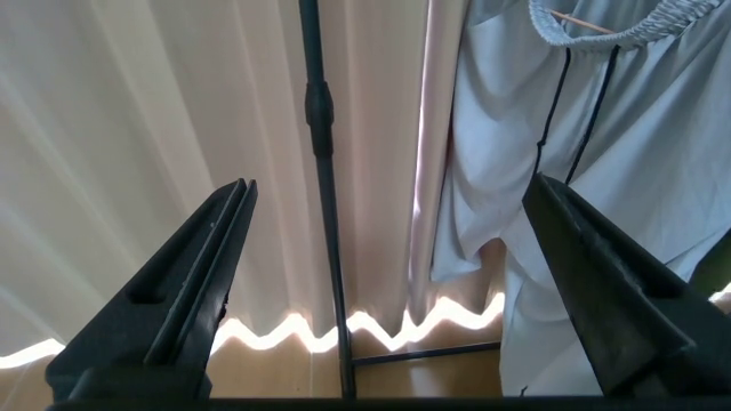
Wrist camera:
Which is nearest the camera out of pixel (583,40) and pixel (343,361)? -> Pixel (583,40)
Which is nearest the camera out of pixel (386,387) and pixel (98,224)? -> Pixel (98,224)
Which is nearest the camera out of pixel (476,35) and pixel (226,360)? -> Pixel (476,35)
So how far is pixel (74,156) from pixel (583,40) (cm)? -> 79.5 centimeters
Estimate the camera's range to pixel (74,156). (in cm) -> 66.2 centimeters
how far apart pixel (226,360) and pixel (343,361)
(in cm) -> 39.3 centimeters
